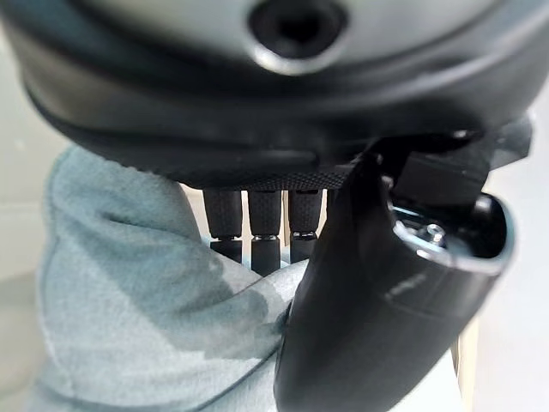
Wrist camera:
Input: How far from the camera would you say the point at (71,197) is? (Unit: millimeters)
Output: 95 millimetres
Input: What's the camera's distance to the point at (53,124)? (Unit: millimeters)
Output: 63 millimetres
Input: How far is the point at (226,366) located from the point at (246,108)? (Unit: millimeters)
Output: 90 millimetres
